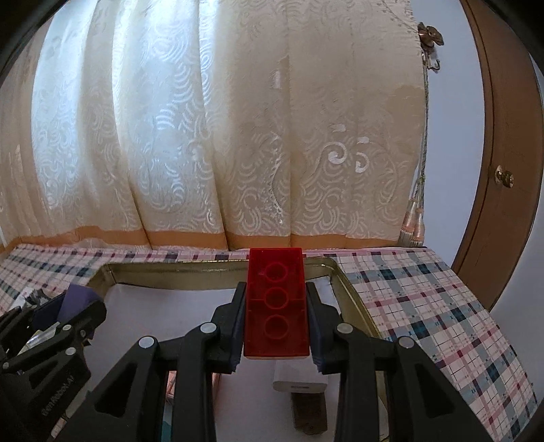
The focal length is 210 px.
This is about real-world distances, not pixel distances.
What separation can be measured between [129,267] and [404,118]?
0.417m

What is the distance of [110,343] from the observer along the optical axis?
143 millimetres

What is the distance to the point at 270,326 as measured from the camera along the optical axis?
97mm

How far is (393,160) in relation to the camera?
0.258 meters

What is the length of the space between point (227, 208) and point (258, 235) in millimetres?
62

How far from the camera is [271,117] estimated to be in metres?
0.231

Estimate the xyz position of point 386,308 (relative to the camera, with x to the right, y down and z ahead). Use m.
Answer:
(0.137, 0.091, 0.218)

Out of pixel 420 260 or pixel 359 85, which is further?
pixel 420 260

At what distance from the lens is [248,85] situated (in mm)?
212

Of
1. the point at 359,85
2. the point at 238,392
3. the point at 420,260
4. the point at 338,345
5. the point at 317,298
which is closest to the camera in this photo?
the point at 338,345

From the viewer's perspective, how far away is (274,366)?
15.6 centimetres

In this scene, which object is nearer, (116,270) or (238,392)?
(238,392)

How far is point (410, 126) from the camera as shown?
0.227 m

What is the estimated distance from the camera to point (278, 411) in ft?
0.386

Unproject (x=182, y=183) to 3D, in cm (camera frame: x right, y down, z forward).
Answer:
(-12.8, -7.2, 26.5)

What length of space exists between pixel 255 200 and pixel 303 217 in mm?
75

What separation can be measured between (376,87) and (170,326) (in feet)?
1.235
